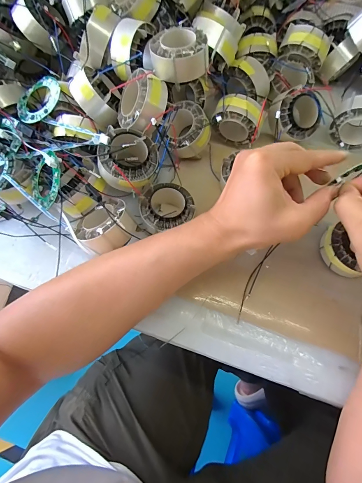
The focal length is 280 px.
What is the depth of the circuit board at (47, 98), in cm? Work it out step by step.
Opposite edges: (19, 119), (59, 83)
True size ≈ 6.7 cm
Apparent size = √((59 - 19)² + (119 - 83)²) = 54 px
Depth = focal length × true size / apparent size = 280 × 6.7 / 54 = 34.7 cm
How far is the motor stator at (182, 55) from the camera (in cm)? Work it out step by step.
Opposite edges: (149, 54), (208, 54)
True size ≈ 6.9 cm
Apparent size = 208 - 149 = 59 px
Depth = focal length × true size / apparent size = 280 × 6.9 / 59 = 32.7 cm
